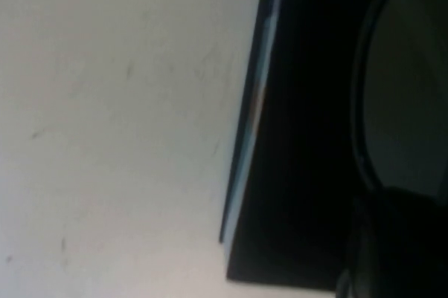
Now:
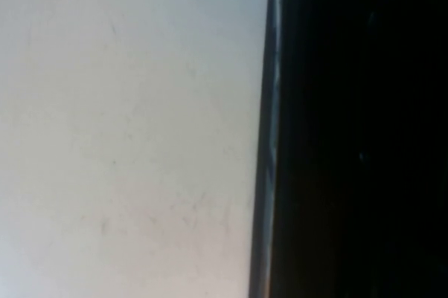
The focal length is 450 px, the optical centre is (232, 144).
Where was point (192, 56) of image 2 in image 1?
out of view
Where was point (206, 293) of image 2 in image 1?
[204, 134]
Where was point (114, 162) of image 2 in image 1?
[141, 19]
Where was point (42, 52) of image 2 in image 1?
out of view
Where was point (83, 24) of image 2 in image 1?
out of view
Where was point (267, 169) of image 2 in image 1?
[261, 36]
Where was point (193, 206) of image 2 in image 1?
[201, 63]
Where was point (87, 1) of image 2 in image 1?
out of view
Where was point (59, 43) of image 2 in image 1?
out of view
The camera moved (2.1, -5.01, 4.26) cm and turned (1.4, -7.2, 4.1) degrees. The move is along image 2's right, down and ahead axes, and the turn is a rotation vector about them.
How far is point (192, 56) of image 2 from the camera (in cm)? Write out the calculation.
Same point in image 1: out of view, so can't triangulate
Depth ≈ 14.0 cm
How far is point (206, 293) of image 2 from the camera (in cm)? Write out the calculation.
Same point in image 1: (204, 134)
Lens distortion: small
Without the rotation = (204, 134) rotated by (-1.4, 7.2, -4.1) degrees = (260, 145)
Disparity in y = 145 − 293 = -148 px
Pixels from centre = 145 − 144 = 1 px
Depth = (focal length × move down − pixels from centre × move ahead) ÷ disparity = (450 × (-5.01) − 1 × 4.26) ÷ (-148) = (-2254.5 − 4.26) ÷ (-148) = -2258.76 ÷ (-148) = 15.3 cm
